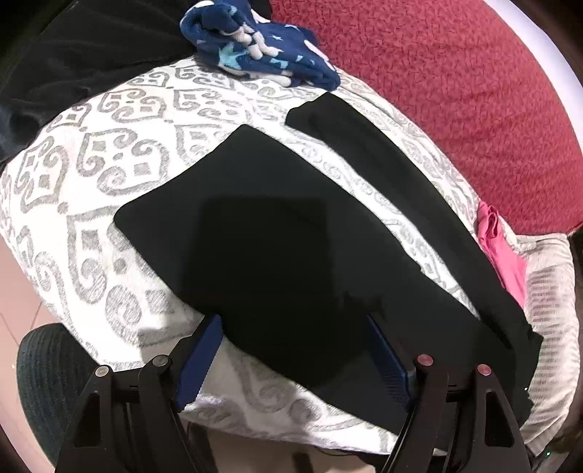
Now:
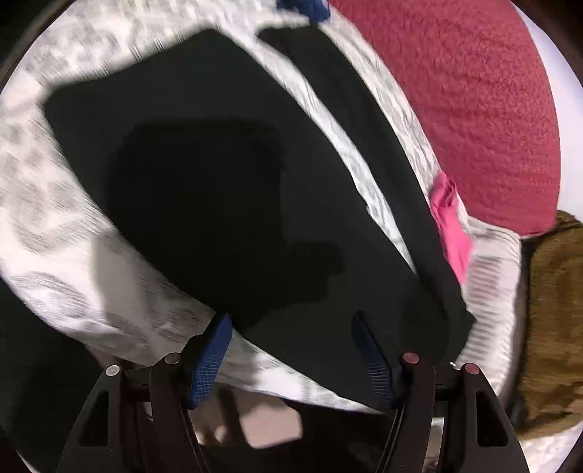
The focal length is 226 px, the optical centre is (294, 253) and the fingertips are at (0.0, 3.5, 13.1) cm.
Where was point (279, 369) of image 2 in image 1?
[359, 426]
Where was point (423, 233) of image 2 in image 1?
[477, 272]
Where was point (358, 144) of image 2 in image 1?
[399, 204]
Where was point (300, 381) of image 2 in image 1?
[379, 435]
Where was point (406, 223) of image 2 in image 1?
[459, 269]
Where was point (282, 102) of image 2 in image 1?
[313, 177]
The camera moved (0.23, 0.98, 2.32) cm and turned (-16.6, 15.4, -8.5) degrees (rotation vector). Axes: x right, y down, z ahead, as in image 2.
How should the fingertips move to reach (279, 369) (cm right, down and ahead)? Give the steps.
Same point in image 1: (359, 426)
Lens distortion: too large to triangulate
Depth ≈ 14.0 cm
Right of the camera ≈ -1.0 cm
Down from the camera ≈ 8.0 cm
Offset = (right, down, depth) - fingertips = (-1.0, 8.0, 14.0) - (0.0, 3.5, 13.1) = (-1.0, 4.5, 0.9) cm
If I closed now, would that point be between the fingertips? no
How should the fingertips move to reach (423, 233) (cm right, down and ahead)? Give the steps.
Same point in image 1: (477, 272)
Lens distortion: too large to triangulate
Depth ≈ 28.3 cm
Right of the camera ≈ 18.5 cm
Down from the camera ≈ -2.9 cm
Offset = (right, down, depth) - fingertips = (18.5, -2.9, 28.3) - (0.0, 3.5, 13.1) = (18.5, -6.4, 15.2) cm
If I closed now, would that point be between the fingertips? no
